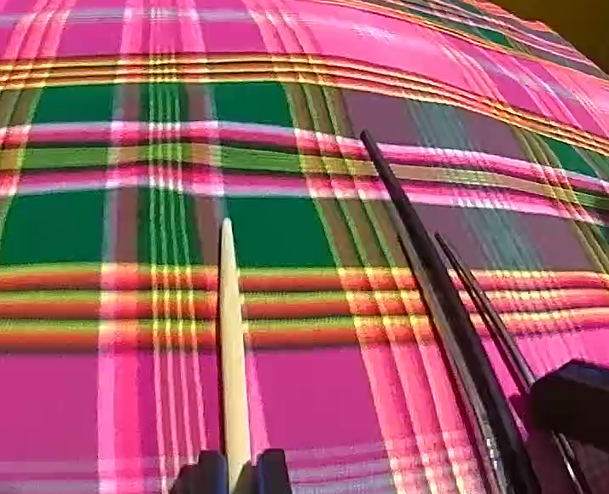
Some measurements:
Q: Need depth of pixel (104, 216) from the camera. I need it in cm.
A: roughly 17 cm
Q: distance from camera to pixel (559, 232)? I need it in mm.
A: roughly 234 mm
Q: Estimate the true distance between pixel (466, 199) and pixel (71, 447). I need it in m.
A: roughly 0.19 m
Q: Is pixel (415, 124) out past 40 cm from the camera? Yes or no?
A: no
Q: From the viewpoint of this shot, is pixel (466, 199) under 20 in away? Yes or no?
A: yes
